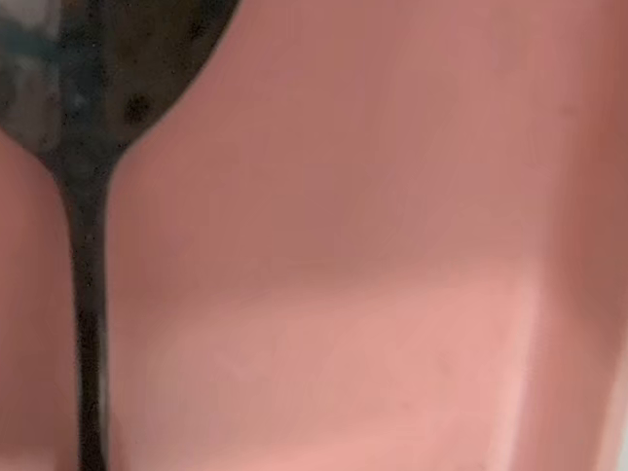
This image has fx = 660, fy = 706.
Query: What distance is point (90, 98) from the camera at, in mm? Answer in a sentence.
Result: Point (90, 98) sits 73 millimetres from the camera.
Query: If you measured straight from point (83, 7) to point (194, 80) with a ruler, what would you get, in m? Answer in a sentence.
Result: The Euclidean distance from point (83, 7) to point (194, 80) measures 0.016 metres.
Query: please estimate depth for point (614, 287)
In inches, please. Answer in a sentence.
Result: Seen from the camera, point (614, 287) lies at a depth of 4.9 inches.
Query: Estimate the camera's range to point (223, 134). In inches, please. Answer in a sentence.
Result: Point (223, 134) sits 3.5 inches from the camera.
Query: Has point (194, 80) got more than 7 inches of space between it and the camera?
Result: no
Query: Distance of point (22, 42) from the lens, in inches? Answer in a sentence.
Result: The estimated depth of point (22, 42) from the camera is 2.6 inches.
